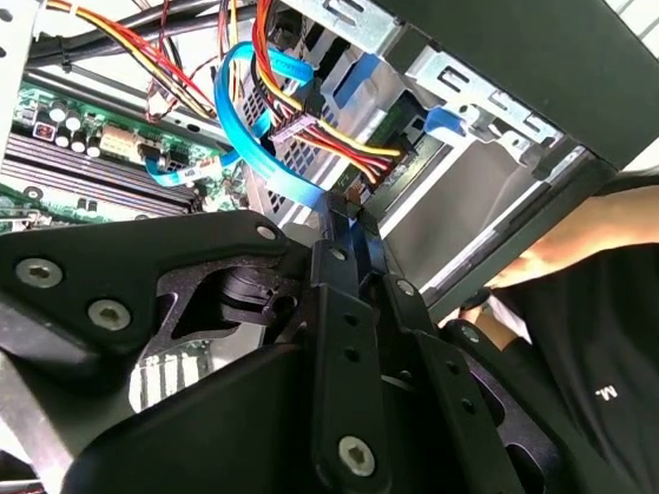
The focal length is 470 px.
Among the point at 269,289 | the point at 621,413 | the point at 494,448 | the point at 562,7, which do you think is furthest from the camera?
the point at 621,413

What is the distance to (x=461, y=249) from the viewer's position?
0.766 feet

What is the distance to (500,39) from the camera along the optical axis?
0.143 meters

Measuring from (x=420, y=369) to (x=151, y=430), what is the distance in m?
0.053

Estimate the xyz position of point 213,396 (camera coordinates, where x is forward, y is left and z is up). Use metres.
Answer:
(0.070, 0.018, -0.023)

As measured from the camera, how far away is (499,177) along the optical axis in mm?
242

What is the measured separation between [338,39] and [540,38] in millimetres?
103

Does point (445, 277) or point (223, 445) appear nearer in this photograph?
point (223, 445)

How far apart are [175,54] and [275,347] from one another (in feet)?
0.764

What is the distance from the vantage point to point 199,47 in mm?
276

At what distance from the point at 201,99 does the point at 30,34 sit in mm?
116

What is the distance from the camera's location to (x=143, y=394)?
42.9 cm

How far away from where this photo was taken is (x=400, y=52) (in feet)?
0.466

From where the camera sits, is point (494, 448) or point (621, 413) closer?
point (494, 448)

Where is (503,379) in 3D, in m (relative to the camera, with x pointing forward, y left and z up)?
(0.109, -0.041, -0.031)

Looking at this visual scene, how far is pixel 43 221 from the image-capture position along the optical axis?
0.323 m

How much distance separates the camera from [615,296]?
2.261 ft

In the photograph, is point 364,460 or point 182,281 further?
point 182,281

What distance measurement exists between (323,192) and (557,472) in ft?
0.340

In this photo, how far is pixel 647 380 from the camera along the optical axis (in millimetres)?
638

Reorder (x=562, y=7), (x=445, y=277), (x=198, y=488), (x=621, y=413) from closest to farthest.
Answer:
(x=198, y=488)
(x=562, y=7)
(x=445, y=277)
(x=621, y=413)

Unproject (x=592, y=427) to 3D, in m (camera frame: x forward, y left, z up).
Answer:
(0.685, -0.385, -0.264)

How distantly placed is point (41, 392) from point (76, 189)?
0.280 m
